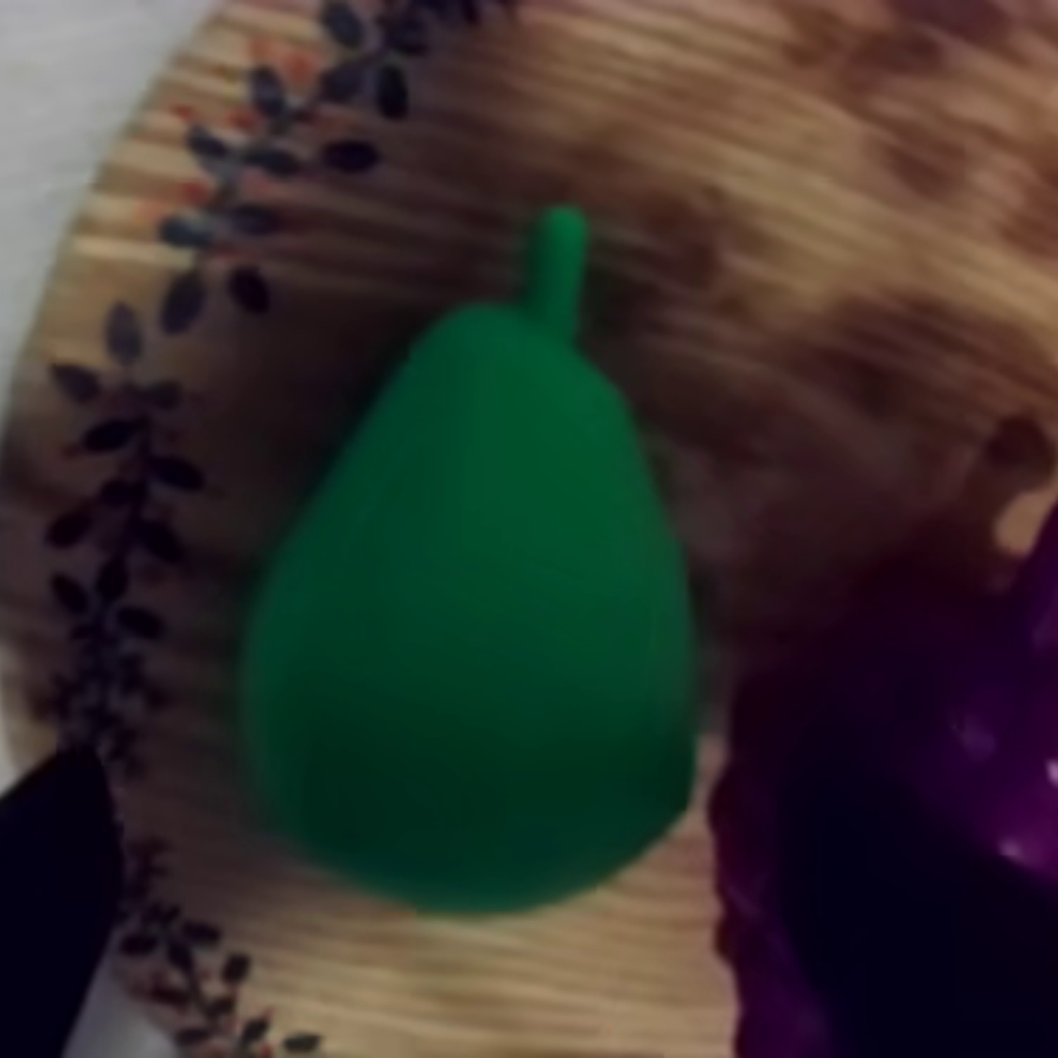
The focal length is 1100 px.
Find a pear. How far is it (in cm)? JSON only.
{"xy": [476, 634], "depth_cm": 12.5}
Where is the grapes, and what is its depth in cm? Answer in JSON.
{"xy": [1036, 735], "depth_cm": 13.6}
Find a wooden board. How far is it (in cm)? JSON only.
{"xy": [924, 251], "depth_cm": 15.8}
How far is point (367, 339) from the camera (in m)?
0.153
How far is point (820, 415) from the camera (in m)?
0.166
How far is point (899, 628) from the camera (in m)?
0.151
